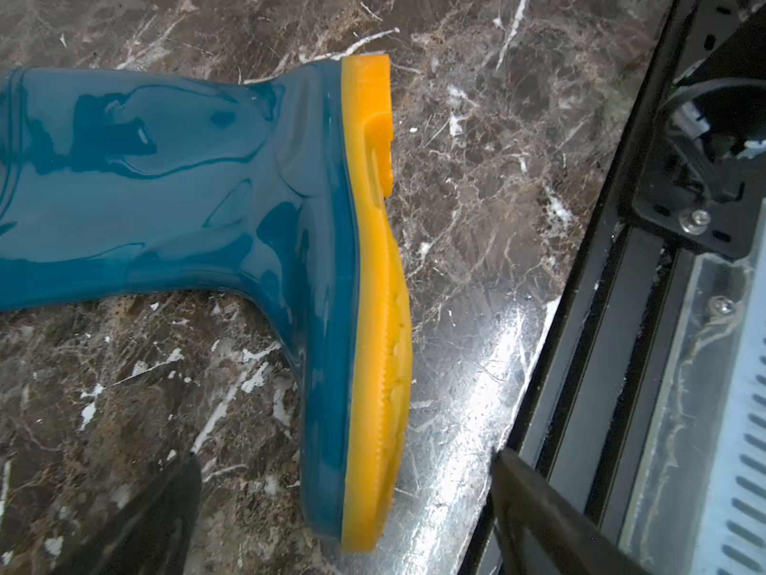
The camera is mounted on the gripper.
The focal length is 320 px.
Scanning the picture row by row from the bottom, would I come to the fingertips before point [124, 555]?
No
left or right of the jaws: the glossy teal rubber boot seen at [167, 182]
Left
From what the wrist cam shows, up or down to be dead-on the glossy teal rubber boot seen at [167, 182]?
Up
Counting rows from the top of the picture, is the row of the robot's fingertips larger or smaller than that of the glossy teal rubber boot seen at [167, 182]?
Larger
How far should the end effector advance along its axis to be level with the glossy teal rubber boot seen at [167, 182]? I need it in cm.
Around 14.4 cm
